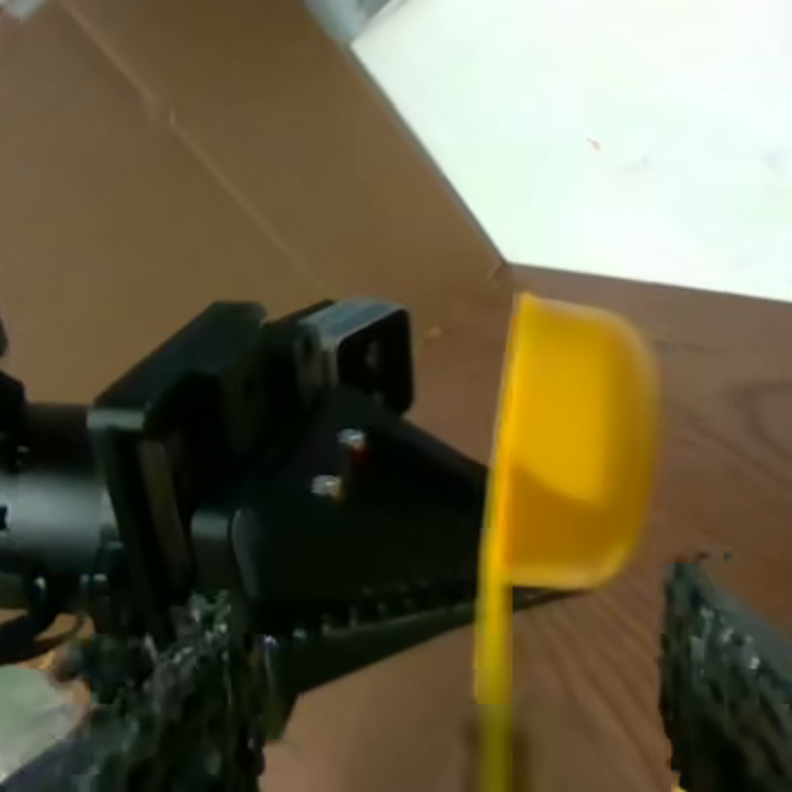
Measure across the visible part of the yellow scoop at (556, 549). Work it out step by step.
Actual span ~ 2.5 cm
Edges: (485, 540), (625, 559)
Span in the image = sqrt((625 - 485)**2 + (559 - 540)**2) = 141 px
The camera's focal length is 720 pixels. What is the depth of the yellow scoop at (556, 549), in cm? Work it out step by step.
Distance from the camera = focal length * actual span / span in the image = 720 * 2.5 / 141 = 12.8 cm
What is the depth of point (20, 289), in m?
0.785
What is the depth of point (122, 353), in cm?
83.9
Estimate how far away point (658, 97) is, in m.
0.519
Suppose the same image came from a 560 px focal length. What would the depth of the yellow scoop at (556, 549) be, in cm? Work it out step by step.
Distance from the camera = focal length * actual span / span in the image = 560 * 2.5 / 141 = 9.9 cm
